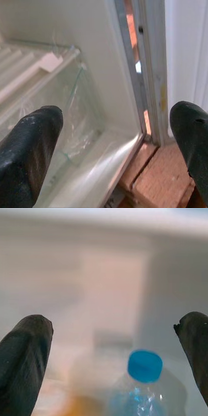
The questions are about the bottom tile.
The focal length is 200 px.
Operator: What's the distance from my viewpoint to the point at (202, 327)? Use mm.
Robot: That's 82 mm.
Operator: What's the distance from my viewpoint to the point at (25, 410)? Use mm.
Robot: That's 70 mm.
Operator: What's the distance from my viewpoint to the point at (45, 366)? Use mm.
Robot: That's 86 mm.
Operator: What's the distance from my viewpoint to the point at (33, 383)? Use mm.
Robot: That's 72 mm.
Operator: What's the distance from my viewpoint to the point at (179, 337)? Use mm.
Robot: That's 101 mm.
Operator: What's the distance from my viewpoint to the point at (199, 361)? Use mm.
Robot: That's 82 mm.
